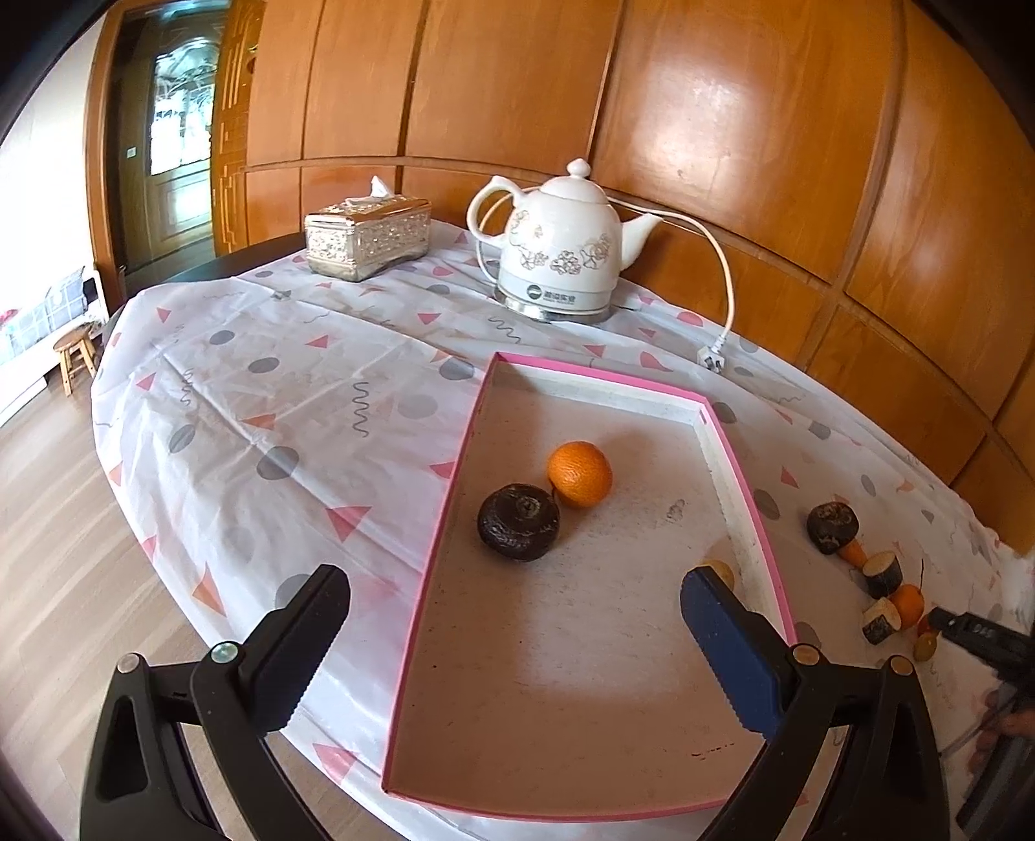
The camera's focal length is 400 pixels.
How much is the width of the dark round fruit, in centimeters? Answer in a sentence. To fit around the dark round fruit, the fingers should spread 4.1 cm.
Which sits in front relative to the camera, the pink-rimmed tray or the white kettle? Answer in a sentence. Out of the pink-rimmed tray and the white kettle, closest to the camera is the pink-rimmed tray.
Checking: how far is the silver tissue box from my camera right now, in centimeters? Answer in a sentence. The z-distance from the camera to the silver tissue box is 45.0 cm.
